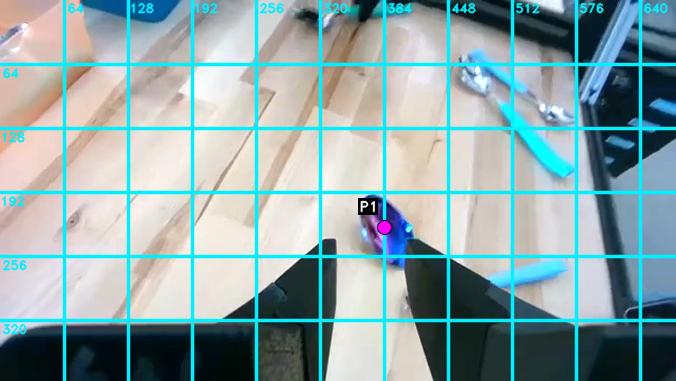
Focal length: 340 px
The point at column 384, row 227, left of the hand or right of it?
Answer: right
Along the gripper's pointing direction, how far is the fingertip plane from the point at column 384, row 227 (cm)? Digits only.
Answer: 15
